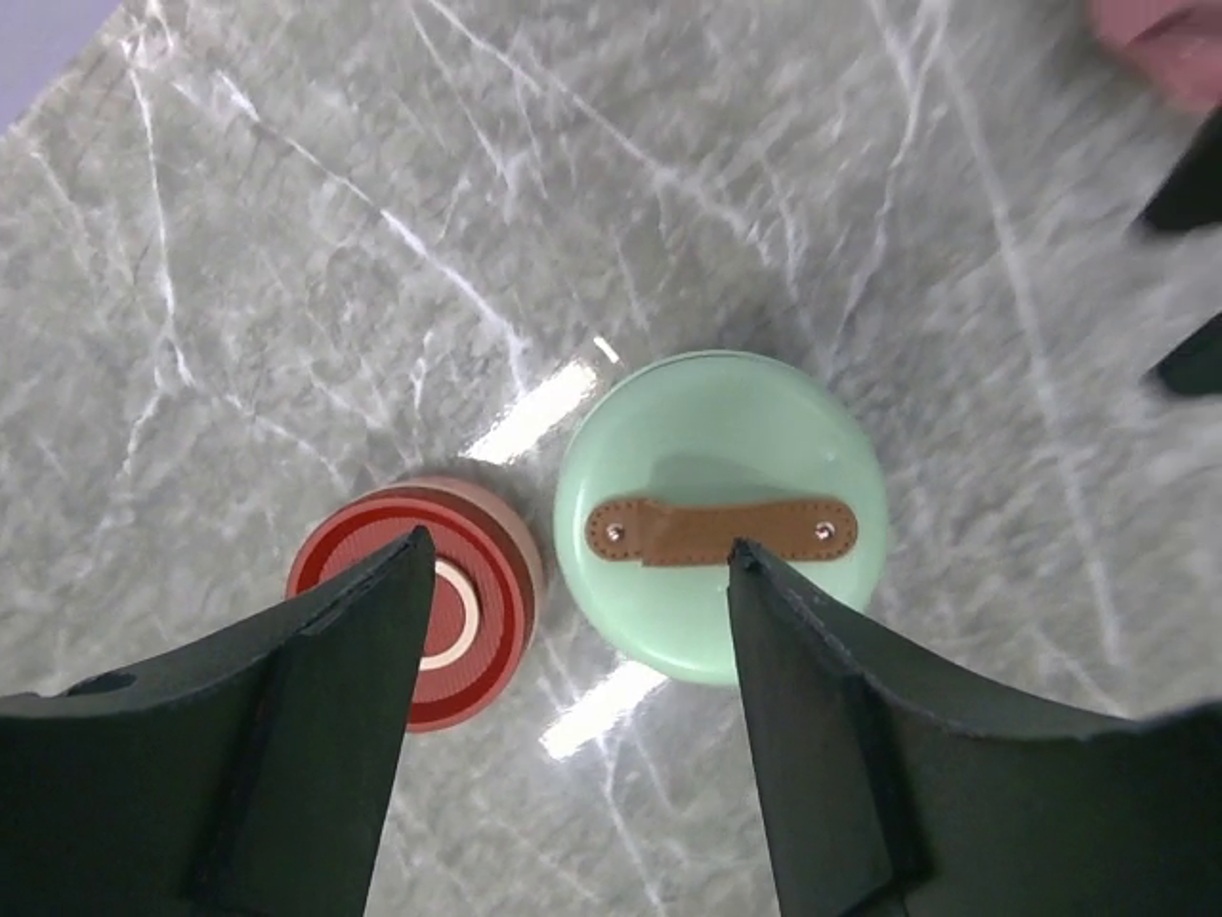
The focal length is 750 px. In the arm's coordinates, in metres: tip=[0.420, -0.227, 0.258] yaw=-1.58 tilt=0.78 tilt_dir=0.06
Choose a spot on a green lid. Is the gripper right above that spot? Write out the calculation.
Green lid: pixel (711, 428)
Where the gripper would land: (608, 493)
Gap right in the picture ≈ 0.031 m
Gap up in the picture ≈ 0.020 m
Picture right, in the arm's axes = (cos(yaw), sin(yaw)) = (cos(-1.58), sin(-1.58)) = (-0.009, -1.000)
Picture up, in the arm's axes = (-sin(yaw), cos(yaw)) = (1.000, -0.009)
Move = gap right × picture right + gap up × picture up = 0.031 × (-0.009, -1.000) + 0.020 × (1.000, -0.009) = (0.020, -0.031) m
New position = tip + move = (0.420, -0.227) + (0.020, -0.031) = (0.440, -0.258) m
Length of the move = √(0.020² + (-0.031)²) = 0.037 m
Lined up (within 0.02 m)? 0.037 ≥ 0.02, so no
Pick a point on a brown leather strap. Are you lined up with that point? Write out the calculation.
Brown leather strap: pixel (642, 530)
Where the gripper would land: (608, 493)
Gap right in the picture ≈ 0.011 m
Gap up in the picture ≈ -0.010 m
Picture right, in the arm's axes = (cos(yaw), sin(yaw)) = (cos(-1.58), sin(-1.58)) = (-0.009, -1.000)
Picture up, in the arm's axes = (-sin(yaw), cos(yaw)) = (1.000, -0.009)
Move = gap right × picture right + gap up × picture up = 0.011 × (-0.009, -1.000) + (-0.010) × (1.000, -0.009) = (-0.010, -0.011) m
New position = tip + move = (0.420, -0.227) + (-0.010, -0.011) = (0.410, -0.238) m
Length of the move = √((-0.010)² + (-0.011)²) = 0.015 m
Lined up (within 0.02 m)? 0.015 < 0.02, so yes
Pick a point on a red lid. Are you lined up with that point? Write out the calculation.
Red lid: pixel (485, 593)
Where the gripper would land: (608, 493)
Gap right in the picture ≈ -0.065 m
Gap up in the picture ≈ -0.065 m
Picture right, in the arm's axes = (cos(yaw), sin(yaw)) = (cos(-1.58), sin(-1.58)) = (-0.009, -1.000)
Picture up, in the arm's axes = (-sin(yaw), cos(yaw)) = (1.000, -0.009)
Move = gap right × picture right + gap up × picture up = -0.065 × (-0.009, -1.000) + (-0.065) × (1.000, -0.009) = (-0.064, 0.066) m
New position = tip + move = (0.420, -0.227) + (-0.064, 0.066) = (0.356, -0.161) m
Length of the move = √((-0.064)² + 0.066²) = 0.092 m
Lined up (within 0.02 m)? 0.092 ≥ 0.02, so no
